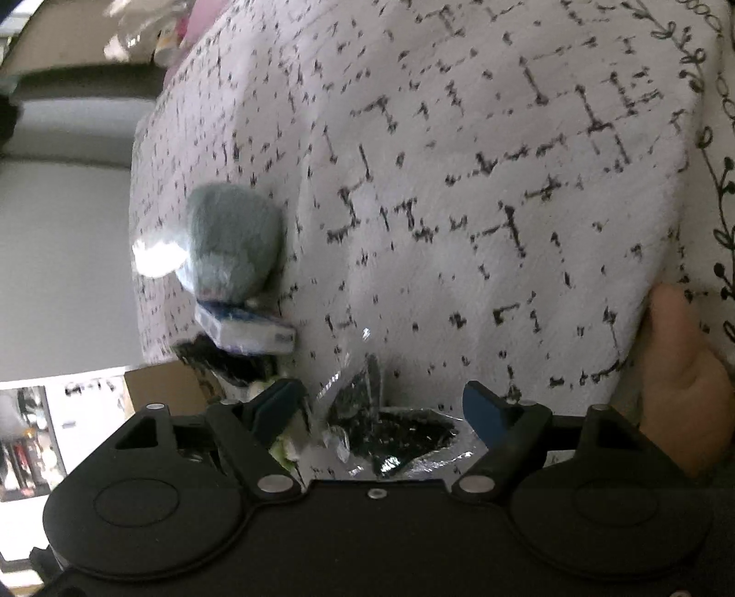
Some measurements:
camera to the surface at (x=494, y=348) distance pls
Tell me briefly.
Maybe 14.4 centimetres.
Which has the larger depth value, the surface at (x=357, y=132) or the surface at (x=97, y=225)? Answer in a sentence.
The surface at (x=97, y=225) is deeper.
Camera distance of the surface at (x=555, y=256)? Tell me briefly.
About 12.7 centimetres.
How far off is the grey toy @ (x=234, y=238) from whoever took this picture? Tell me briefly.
Around 19.1 centimetres.
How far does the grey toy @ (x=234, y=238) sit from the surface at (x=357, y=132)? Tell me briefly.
~9.5 centimetres
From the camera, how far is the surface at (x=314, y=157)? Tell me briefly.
Approximately 19.0 centimetres.
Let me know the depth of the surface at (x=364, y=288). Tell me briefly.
18.1 centimetres from the camera.
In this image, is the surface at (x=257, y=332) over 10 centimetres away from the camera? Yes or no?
Yes.
